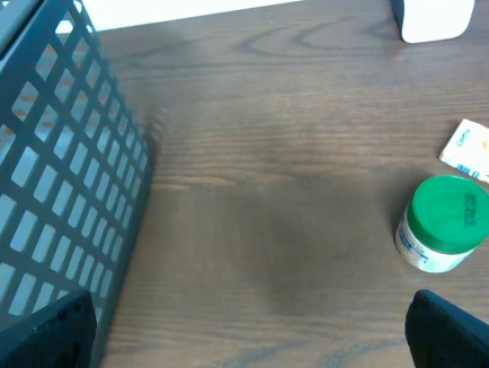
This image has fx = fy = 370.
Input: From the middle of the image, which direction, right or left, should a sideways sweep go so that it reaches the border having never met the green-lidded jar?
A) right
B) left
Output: B
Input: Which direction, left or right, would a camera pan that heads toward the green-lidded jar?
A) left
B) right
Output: B
